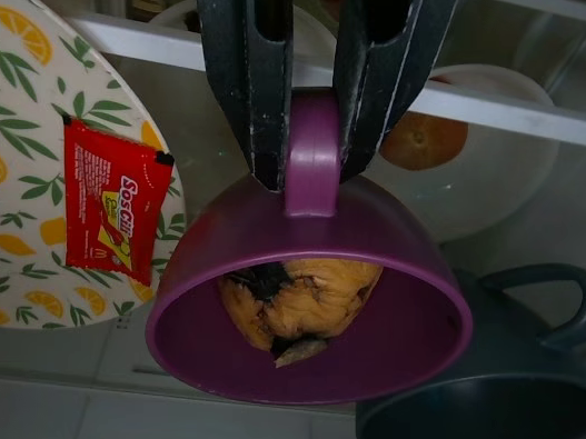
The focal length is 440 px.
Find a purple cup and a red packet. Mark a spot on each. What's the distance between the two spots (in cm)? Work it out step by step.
Purple cup: at (205, 346), depth ≈ 16.2 cm
Red packet: at (118, 177), depth ≈ 16.9 cm
Offset across the image ≈ 7.2 cm
Depth offset = 16.9 - 16.2 = 0.7 cm
Total distance = √(offset across the image² + depth offset²) = √(7.2² + 0.7²) = 7.2 cm
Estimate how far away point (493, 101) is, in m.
0.146
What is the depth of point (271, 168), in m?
0.092
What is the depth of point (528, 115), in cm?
14.7
